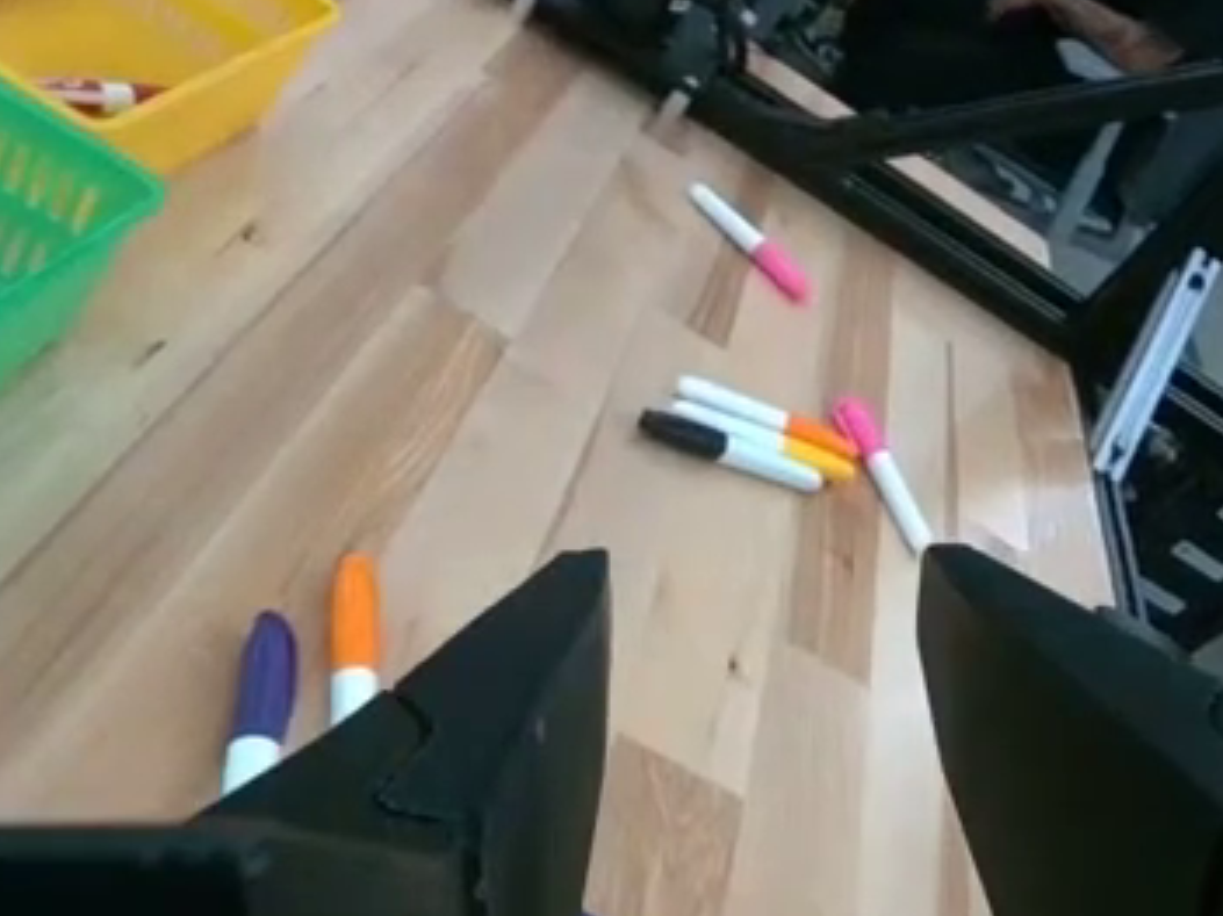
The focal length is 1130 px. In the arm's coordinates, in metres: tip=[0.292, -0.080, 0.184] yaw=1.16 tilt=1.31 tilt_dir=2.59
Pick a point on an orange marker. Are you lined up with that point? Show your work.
Orange marker: pixel (353, 576)
Going straight down, the gripper lands: below the picture
Offset right in the picture ≈ -0.018 m
Offset up in the picture ≈ 0.151 m
Picture right, in the arm's axes = (cos(yaw), sin(yaw)) = (cos(1.16), sin(1.16)) = (0.399, 0.917)
Picture up, in the arm's axes = (-sin(yaw), cos(yaw)) = (-0.917, 0.399)
Move = offset right × picture right + offset up × picture up = -0.018 × (0.399, 0.917) + 0.151 × (-0.917, 0.399) = (-0.146, 0.044) m
Target = tip + move = (0.292, -0.080) + (-0.146, 0.044) = (0.146, -0.036) m
Length of the move = √((-0.146)² + 0.044²) = 0.152 m
Lined up (within 0.02 m)? 0.152 ≥ 0.02, so no
